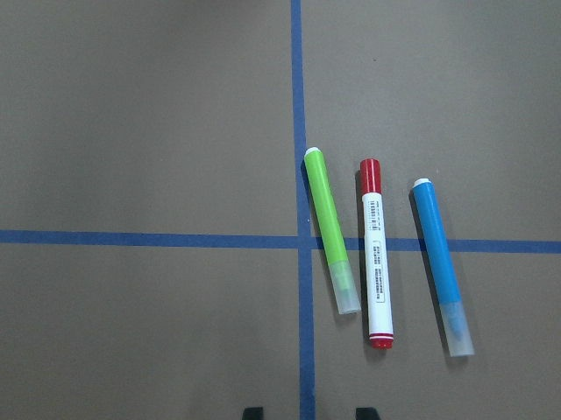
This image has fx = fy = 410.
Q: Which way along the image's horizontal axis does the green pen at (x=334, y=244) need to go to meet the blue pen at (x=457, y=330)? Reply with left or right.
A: right
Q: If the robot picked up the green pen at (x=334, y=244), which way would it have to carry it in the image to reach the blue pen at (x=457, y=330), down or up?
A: down
